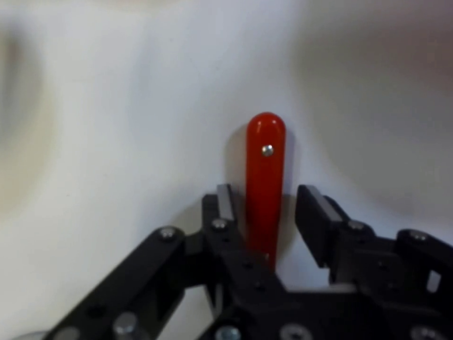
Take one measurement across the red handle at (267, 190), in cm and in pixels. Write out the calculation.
Actual span ≈ 1.7 cm
Endpoints: (246, 190), (281, 190)
Span in the image = 281 - 246 = 35 px
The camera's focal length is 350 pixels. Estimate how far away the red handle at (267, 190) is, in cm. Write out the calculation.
Depth = focal length · actual span / span in the image = 350 · 1.7 / 35 = 17.0 cm
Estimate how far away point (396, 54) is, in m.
0.165
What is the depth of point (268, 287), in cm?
8.9
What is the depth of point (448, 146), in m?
0.173
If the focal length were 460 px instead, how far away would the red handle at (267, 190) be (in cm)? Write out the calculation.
Depth = focal length · actual span / span in the image = 460 · 1.7 / 35 = 22.3 cm
